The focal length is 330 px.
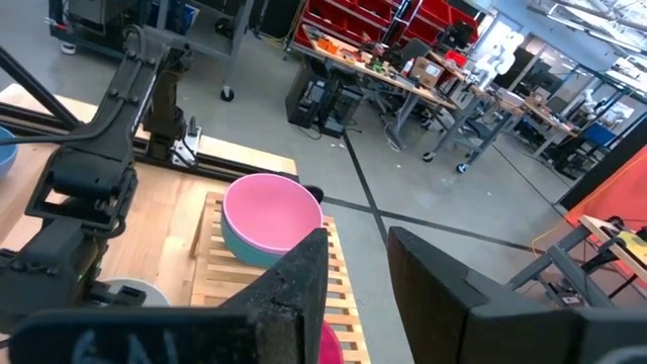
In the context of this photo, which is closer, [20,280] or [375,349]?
[20,280]

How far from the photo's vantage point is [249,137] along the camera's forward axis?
108.34 inches

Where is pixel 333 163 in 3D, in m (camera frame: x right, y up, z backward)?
(0.071, 0.197, -3.033)

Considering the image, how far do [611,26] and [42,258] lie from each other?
7011 mm

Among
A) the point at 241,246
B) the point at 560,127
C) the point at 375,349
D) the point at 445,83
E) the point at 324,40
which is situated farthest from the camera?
the point at 560,127

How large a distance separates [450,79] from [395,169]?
4.166 feet

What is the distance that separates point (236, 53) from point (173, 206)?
267.6 centimetres

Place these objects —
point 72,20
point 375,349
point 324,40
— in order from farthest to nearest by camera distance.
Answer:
point 324,40
point 72,20
point 375,349

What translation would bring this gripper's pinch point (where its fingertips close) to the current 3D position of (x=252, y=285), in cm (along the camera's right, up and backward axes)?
(-2.5, -0.2, 4.3)

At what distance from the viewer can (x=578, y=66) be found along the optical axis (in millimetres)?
5247

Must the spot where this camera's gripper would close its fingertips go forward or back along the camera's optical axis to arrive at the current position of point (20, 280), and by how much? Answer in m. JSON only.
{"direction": "forward", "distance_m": 0.182}

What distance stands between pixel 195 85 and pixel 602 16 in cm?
598.4

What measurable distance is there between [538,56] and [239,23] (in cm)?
466.2

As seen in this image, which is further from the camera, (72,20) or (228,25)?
(228,25)

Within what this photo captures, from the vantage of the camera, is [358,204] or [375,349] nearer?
[375,349]

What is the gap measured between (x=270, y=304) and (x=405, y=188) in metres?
3.299

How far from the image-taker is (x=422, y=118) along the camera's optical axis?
4.874 meters

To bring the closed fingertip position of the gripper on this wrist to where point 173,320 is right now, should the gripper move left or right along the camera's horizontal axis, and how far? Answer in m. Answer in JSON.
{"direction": "left", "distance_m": 0.027}

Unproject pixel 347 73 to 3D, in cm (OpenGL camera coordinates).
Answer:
(23.3, 118.8, -348.3)

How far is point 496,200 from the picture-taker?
404.5 centimetres

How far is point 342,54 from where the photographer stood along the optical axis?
3264 mm

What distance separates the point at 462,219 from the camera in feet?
10.683

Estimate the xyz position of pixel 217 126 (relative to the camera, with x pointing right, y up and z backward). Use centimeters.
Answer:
(-87.8, 47.1, -266.2)

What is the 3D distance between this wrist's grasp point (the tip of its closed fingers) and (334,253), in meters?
0.506

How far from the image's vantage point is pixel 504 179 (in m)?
4.812

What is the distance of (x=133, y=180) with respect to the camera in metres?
0.374

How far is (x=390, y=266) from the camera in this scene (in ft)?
0.336
